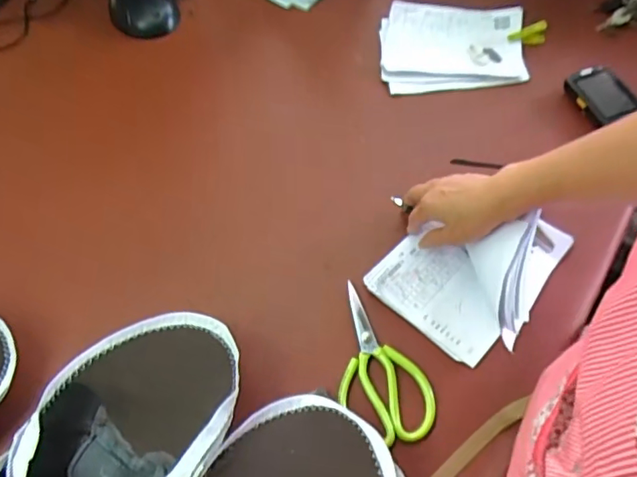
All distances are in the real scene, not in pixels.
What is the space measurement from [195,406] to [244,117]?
423 millimetres

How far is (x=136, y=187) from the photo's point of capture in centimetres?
87.8

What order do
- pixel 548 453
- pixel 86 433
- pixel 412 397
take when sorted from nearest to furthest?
pixel 548 453 → pixel 86 433 → pixel 412 397

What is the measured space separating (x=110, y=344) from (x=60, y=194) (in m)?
0.43

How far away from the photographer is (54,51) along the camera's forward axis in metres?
0.89

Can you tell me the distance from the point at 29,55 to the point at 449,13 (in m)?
0.69

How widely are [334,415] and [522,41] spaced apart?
2.190 ft

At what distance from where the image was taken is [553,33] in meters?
0.88

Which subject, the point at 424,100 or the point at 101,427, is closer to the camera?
the point at 101,427

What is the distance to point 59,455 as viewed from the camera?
0.52 meters

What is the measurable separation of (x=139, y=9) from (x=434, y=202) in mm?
717

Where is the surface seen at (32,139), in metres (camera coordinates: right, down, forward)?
(-0.456, -0.158, 0.852)

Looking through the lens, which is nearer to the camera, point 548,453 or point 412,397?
point 548,453

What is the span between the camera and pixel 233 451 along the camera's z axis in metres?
0.51

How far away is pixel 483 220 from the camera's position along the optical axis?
552 millimetres

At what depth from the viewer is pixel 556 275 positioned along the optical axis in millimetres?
649

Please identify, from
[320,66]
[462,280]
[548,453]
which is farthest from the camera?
[320,66]

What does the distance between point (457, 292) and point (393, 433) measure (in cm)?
18.6

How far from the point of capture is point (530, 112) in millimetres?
793

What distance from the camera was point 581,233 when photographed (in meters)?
0.65

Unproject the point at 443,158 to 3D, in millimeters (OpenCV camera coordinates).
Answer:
(183, -117, 780)

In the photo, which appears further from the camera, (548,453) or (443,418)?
(443,418)

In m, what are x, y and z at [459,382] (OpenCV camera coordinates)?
(0.157, 0.160, 0.594)
